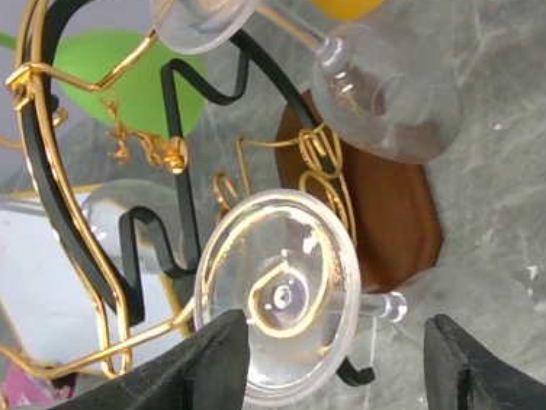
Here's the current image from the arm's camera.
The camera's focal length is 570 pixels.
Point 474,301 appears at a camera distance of 41.0 centimetres.
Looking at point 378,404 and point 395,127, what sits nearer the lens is point 395,127.
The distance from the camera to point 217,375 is 10.8 centimetres.
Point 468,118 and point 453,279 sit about 12.9 centimetres from each other.
